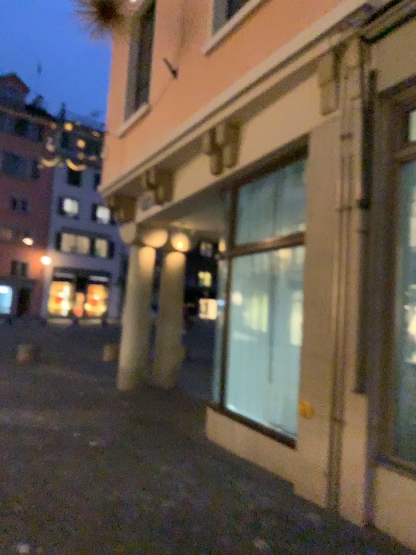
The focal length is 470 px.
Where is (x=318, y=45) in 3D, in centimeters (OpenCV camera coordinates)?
(87, -176, 365)

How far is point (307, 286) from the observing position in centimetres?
362

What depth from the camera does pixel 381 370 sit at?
10.4ft

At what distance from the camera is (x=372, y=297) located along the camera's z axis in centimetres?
314

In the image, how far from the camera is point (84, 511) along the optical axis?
9.92ft

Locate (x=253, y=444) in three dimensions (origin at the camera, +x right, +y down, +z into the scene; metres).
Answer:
(0.42, 1.58, 4.28)

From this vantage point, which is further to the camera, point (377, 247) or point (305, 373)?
point (305, 373)

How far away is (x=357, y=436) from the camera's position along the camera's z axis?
10.1 feet

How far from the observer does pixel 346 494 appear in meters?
3.12

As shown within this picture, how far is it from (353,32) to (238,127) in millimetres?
1721

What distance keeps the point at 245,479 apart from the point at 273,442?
1.30 feet

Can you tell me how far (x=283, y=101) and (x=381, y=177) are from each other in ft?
4.75

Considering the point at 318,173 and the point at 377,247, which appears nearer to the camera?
the point at 377,247

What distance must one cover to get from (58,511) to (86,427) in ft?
6.57

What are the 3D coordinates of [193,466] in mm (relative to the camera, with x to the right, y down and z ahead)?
(-124, 1679, 4047)

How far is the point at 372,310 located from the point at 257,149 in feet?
6.99

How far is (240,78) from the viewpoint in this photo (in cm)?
448

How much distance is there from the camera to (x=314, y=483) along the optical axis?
337 cm

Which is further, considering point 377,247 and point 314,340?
point 314,340

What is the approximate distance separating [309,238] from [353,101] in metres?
1.03

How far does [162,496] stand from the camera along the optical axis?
3.33 meters
